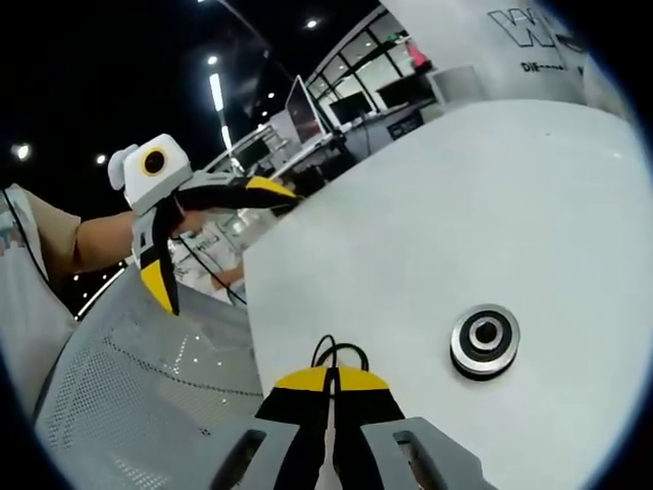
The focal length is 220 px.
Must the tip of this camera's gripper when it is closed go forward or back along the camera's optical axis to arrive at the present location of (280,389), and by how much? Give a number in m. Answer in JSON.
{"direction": "back", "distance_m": 0.051}

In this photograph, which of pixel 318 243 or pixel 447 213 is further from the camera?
pixel 318 243

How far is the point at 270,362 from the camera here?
0.185 metres

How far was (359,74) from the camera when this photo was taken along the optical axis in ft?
8.920

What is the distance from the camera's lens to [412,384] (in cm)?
10.9

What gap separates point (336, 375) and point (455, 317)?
0.090m

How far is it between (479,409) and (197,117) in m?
4.077

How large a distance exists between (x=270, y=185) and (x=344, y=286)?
12.1cm

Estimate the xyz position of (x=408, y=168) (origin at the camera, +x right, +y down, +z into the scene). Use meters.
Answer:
(0.151, -0.171, 0.366)

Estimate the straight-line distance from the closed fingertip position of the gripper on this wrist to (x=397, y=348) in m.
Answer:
0.044

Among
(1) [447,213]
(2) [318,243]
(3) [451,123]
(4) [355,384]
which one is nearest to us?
(4) [355,384]

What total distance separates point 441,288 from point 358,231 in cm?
15.5

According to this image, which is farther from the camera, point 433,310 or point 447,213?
point 447,213

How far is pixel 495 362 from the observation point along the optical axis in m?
0.077

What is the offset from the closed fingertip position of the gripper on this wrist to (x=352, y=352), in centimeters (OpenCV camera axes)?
(1.3, 0.9, 2.6)

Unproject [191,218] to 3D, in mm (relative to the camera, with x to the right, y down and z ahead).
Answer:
(-168, -49, 221)

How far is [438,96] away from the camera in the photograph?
1183 millimetres

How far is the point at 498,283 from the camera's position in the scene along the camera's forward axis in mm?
121

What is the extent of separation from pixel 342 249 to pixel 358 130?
2.050m

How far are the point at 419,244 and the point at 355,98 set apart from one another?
260.9 cm

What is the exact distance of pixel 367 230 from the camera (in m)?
0.274

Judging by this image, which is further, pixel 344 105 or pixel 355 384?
pixel 344 105

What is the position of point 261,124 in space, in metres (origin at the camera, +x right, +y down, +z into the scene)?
(-1.575, -3.144, 4.153)

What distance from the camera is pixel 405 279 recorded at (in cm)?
17.8

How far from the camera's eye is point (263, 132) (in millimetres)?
4122

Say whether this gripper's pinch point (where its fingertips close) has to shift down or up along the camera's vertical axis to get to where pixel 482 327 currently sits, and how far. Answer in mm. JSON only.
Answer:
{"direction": "up", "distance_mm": 25}

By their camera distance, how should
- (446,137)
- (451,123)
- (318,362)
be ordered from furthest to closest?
(451,123)
(446,137)
(318,362)
